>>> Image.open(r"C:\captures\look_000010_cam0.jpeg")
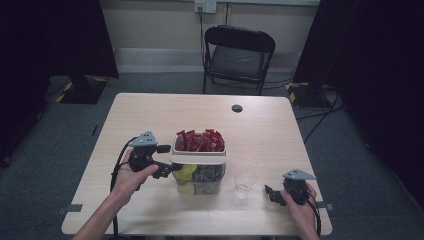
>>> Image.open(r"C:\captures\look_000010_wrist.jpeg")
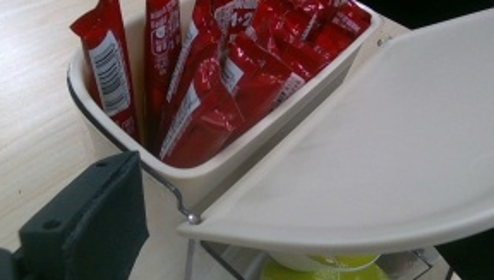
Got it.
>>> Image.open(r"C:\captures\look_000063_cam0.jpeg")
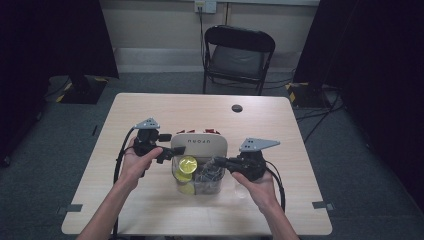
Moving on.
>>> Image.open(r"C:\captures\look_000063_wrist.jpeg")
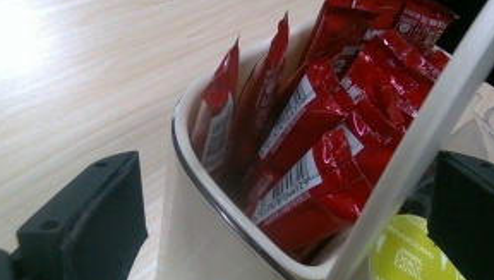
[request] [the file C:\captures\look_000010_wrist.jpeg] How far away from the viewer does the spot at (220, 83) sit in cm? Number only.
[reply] 11.7
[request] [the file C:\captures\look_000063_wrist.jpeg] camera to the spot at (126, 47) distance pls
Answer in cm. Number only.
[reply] 34.2
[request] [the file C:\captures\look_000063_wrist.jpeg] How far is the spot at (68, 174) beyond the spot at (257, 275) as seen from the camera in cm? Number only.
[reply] 14.1
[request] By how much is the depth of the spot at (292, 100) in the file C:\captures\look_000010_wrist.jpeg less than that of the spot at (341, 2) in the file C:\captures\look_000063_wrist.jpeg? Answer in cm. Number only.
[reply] 2.3
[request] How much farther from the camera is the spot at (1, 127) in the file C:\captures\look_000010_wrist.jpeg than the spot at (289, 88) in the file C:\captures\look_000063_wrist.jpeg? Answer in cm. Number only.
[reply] 13.2
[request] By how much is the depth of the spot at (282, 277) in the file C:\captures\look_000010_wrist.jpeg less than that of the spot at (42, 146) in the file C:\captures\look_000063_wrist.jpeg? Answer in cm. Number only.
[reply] 10.7
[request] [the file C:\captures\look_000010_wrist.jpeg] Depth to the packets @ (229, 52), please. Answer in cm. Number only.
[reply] 13.7
